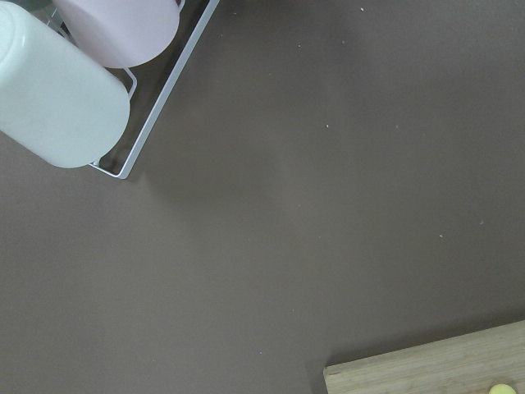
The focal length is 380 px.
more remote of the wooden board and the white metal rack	white metal rack
